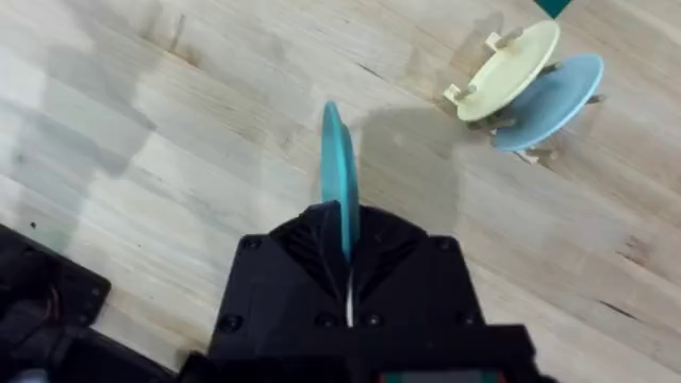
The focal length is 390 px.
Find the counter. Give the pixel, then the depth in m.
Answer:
(160, 160), 0.464 m

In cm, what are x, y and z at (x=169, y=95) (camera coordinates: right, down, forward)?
(-20.4, -10.6, 45.3)

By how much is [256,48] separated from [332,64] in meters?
0.088

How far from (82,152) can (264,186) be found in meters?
0.224

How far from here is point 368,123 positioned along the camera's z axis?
446 millimetres

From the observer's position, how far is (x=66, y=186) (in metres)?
0.475

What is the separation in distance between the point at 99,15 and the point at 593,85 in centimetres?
51.3

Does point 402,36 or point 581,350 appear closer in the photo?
point 402,36

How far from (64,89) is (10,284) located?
9.13 inches

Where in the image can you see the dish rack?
[529,156]

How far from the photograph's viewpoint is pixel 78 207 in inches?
18.82

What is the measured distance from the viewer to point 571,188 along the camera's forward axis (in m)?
0.445

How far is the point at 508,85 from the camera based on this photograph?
1.122 feet

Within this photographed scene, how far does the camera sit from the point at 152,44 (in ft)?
1.461

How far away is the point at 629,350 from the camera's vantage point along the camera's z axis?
0.470 metres

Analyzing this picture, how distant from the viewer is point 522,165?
44.4cm

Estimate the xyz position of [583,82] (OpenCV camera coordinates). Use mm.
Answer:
(206, -90, 336)

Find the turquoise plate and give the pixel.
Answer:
[339,182]

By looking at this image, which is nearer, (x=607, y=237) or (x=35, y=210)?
(x=607, y=237)

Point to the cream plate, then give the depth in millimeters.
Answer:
(511, 69), 361 millimeters
